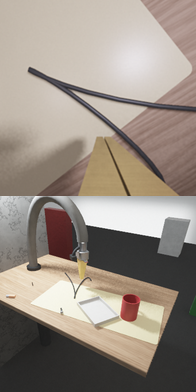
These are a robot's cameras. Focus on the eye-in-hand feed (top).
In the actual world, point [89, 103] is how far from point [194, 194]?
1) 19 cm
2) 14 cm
1)
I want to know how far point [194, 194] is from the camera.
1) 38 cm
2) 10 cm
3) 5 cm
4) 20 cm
4)
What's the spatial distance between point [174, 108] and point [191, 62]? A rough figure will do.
7 cm
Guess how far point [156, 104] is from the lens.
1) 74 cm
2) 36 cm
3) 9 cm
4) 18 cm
4)
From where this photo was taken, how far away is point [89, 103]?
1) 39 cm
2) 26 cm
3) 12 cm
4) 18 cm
4)
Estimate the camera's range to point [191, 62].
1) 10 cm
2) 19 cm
2)
